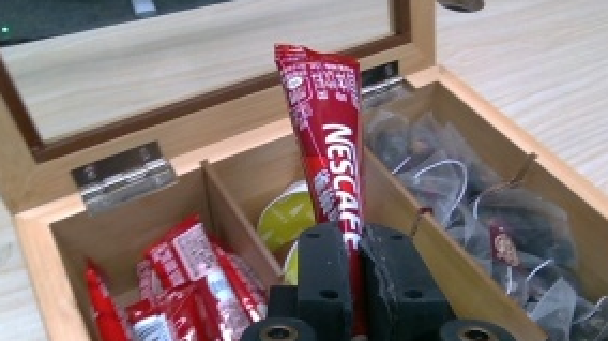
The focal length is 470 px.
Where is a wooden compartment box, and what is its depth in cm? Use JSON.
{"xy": [221, 131], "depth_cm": 21.8}
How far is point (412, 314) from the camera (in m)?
0.079
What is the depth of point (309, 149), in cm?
12.2
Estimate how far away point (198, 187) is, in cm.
21.2
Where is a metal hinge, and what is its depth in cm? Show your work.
Pixel: (129, 174)
Edges: (82, 193), (165, 160)
Span in pixels = sqrt((165 - 82)^2 + (193 - 160)^2) = 89 px
Actual span ≈ 3.7 cm
Distance from the camera = focal length * actual span / span in pixels = 470 * 3.7 / 89 = 19.5 cm
